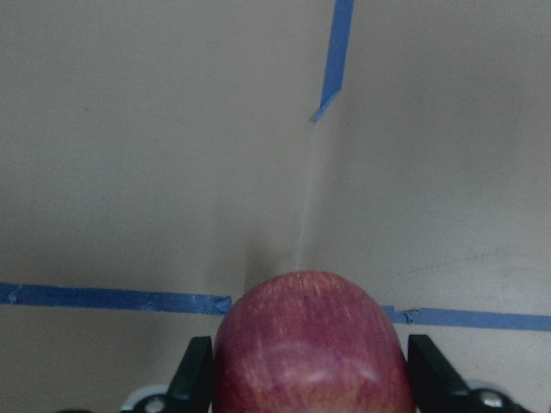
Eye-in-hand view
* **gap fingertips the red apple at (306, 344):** 0.013 m
